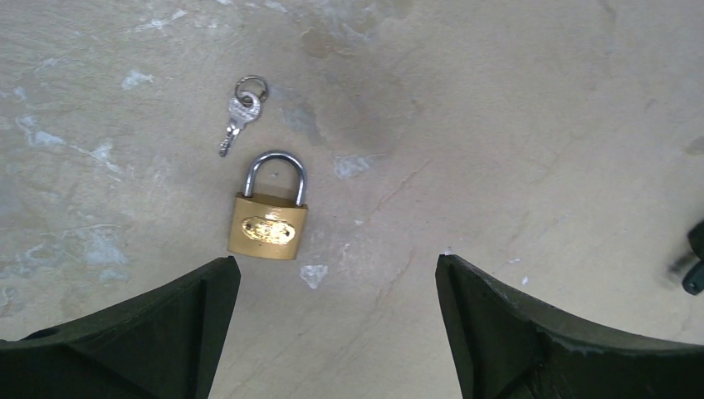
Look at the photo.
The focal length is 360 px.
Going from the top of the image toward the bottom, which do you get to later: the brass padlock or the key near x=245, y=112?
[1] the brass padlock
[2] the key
[1] the brass padlock
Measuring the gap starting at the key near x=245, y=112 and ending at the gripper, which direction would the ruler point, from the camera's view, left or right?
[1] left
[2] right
[2] right
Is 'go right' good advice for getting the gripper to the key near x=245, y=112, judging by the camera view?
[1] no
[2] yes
[1] no
